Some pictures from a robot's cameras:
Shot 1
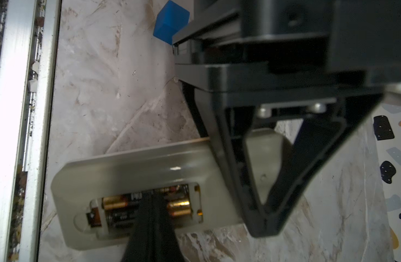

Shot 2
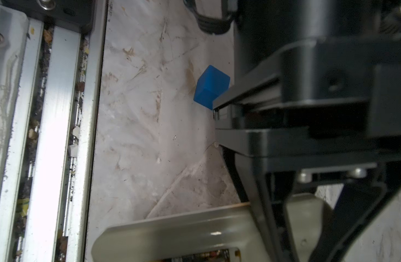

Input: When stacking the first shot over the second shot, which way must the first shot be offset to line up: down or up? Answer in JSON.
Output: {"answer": "down"}
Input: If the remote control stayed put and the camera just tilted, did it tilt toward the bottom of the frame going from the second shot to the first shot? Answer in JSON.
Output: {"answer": "yes"}
